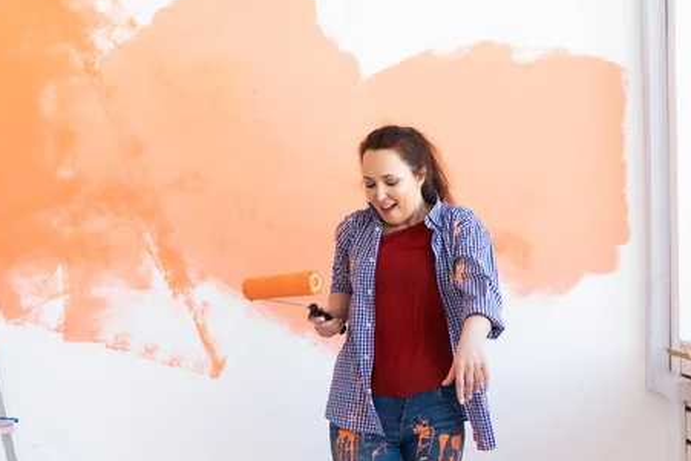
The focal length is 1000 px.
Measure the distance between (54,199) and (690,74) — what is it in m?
1.75

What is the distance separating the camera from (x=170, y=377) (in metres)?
2.64

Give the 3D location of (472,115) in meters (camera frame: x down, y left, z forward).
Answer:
(-0.32, -0.35, 2.77)

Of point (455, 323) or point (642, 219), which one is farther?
point (642, 219)

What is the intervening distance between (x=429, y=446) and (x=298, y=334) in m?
0.74

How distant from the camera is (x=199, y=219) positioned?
8.74 feet

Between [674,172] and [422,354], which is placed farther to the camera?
[674,172]

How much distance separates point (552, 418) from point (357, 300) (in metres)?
0.95

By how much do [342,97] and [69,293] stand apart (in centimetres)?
89

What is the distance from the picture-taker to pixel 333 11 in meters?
2.71

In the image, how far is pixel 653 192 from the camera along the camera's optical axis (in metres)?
2.79

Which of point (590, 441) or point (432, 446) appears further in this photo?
point (590, 441)

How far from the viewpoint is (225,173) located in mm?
2677

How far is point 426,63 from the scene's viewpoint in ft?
9.02

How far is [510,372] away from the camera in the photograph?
2764mm

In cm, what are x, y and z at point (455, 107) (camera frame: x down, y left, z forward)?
(-34, -30, 276)

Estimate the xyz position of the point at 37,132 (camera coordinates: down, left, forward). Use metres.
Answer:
(-0.25, 0.80, 2.59)

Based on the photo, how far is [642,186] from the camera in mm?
2825

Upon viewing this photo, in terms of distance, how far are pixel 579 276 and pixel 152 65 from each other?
1.31 metres

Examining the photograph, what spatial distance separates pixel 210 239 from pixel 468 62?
86cm

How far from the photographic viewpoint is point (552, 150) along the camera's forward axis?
280cm
